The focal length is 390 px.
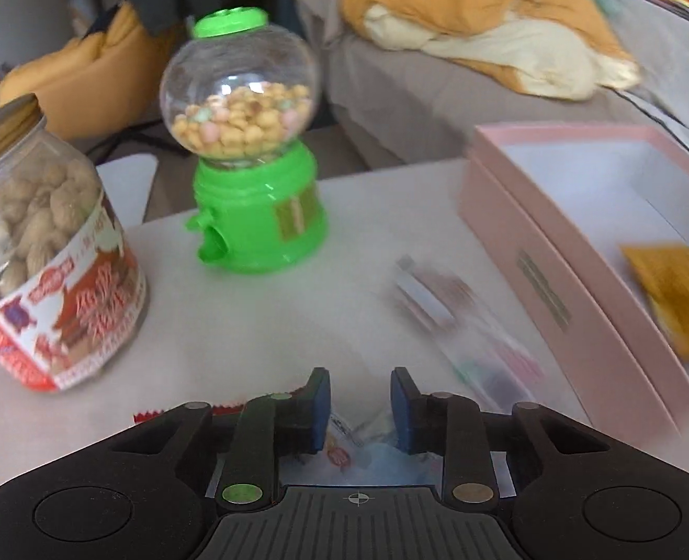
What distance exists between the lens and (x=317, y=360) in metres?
0.189

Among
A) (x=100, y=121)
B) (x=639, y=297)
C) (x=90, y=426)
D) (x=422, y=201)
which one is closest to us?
(x=90, y=426)

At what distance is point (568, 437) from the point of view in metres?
0.075

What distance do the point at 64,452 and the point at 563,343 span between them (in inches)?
10.23

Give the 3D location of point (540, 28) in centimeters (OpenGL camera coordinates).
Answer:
(37.6, 49.3, -57.7)

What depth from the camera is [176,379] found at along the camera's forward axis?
0.183 metres

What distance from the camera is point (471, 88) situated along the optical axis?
2.105ft

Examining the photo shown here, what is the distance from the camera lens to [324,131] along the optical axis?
143.9 cm

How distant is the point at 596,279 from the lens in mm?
141

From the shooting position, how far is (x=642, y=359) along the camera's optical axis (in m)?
0.118

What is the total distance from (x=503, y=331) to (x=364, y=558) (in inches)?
6.67

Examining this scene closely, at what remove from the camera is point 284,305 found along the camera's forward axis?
213mm

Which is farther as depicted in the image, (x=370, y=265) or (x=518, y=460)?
(x=370, y=265)

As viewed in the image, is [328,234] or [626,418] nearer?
[626,418]

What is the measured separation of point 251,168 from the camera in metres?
0.198

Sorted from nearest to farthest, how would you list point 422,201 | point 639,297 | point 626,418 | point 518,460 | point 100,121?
point 518,460
point 626,418
point 639,297
point 422,201
point 100,121

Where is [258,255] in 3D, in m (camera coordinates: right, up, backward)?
(-0.050, 0.014, -0.224)

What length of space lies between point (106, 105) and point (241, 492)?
4.559 feet

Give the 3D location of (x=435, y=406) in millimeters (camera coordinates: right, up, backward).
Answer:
(25, -35, -101)

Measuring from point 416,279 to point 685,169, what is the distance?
25.2cm

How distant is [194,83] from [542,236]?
18.4 cm

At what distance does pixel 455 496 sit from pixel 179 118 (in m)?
0.189
